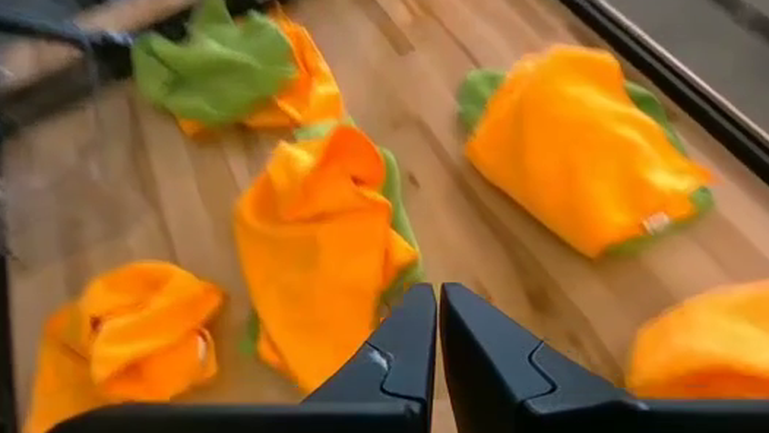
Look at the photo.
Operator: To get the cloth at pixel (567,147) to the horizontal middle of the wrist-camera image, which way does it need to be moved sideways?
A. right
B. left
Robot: B. left
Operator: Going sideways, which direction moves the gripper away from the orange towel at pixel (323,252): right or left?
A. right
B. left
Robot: A. right
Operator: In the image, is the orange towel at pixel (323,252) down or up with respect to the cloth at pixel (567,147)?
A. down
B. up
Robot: A. down
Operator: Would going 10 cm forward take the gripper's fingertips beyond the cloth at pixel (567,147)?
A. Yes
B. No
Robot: B. No
